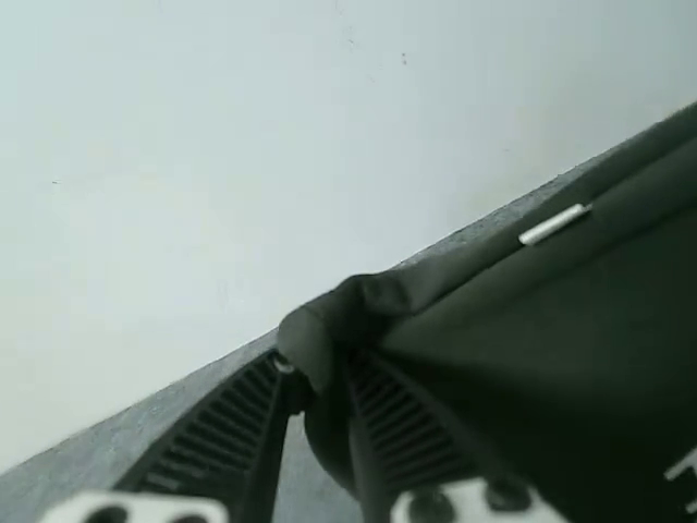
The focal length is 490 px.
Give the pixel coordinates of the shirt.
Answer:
(524, 360)

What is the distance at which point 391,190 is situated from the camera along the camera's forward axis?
336 mm

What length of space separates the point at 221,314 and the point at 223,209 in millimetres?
88

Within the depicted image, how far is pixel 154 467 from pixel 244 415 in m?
0.020

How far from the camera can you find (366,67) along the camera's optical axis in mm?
298

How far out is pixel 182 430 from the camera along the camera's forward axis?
0.303ft

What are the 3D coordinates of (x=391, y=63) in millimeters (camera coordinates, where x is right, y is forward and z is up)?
(27, 297, 119)

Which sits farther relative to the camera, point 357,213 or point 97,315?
point 97,315

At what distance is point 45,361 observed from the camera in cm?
39.7

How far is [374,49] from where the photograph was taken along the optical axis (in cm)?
29.3

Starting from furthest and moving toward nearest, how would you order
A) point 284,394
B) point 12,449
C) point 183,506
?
point 12,449 > point 284,394 > point 183,506

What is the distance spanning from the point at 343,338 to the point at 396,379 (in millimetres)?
22

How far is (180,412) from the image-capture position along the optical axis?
1.276ft

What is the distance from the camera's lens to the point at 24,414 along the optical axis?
1.406 feet

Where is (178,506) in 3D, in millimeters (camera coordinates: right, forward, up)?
(-26, 75, -37)

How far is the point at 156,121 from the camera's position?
0.309 metres

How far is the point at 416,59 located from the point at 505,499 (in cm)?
27.1

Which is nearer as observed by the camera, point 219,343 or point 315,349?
point 315,349
